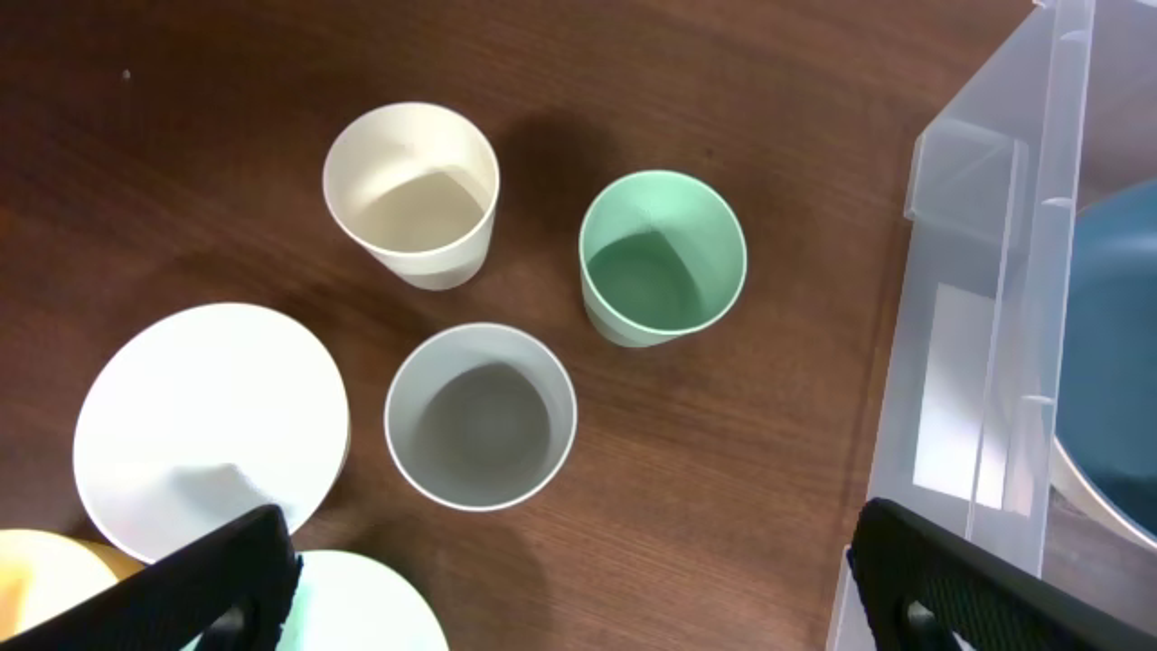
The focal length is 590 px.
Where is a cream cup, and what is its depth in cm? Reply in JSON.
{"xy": [414, 192], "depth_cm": 32.4}
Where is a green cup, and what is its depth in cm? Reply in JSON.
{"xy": [660, 257], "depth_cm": 34.1}
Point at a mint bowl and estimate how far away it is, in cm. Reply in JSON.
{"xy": [353, 612], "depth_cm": 29.4}
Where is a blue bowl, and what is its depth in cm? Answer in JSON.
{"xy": [1118, 362], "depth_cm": 35.5}
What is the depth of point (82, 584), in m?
0.273
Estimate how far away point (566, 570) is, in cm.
31.0
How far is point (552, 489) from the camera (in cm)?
32.0
